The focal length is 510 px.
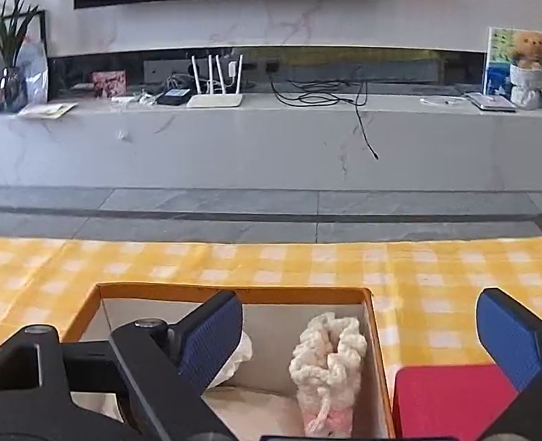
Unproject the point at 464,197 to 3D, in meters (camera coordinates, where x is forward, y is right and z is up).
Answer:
(1.636, 0.656, 0.073)

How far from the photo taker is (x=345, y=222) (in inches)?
60.30

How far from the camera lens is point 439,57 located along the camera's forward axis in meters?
1.718

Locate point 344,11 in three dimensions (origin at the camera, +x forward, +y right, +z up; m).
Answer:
(1.683, 0.246, 0.742)

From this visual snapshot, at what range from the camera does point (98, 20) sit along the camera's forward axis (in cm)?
179.0

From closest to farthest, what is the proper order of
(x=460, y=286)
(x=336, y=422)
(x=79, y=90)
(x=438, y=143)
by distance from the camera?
(x=336, y=422) → (x=460, y=286) → (x=438, y=143) → (x=79, y=90)

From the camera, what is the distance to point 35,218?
1.633m

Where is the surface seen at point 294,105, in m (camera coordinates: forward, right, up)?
(1.652, 0.072, 0.378)

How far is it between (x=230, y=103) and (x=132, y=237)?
22.20 inches

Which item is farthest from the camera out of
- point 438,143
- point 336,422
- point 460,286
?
point 438,143

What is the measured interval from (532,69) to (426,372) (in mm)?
1654

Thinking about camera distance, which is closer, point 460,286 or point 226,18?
point 460,286

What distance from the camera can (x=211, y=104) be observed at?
5.572 feet

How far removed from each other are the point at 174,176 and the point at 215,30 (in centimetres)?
55.0

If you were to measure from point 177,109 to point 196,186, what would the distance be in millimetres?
279

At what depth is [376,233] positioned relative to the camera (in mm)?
1465

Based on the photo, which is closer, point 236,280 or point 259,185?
point 236,280

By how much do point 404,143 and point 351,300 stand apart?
1.368m

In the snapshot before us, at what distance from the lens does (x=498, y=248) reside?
1.949 ft

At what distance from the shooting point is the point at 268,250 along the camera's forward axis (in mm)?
628

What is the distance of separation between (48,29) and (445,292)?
1902 millimetres

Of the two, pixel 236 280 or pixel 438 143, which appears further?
pixel 438 143

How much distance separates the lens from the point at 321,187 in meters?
1.725
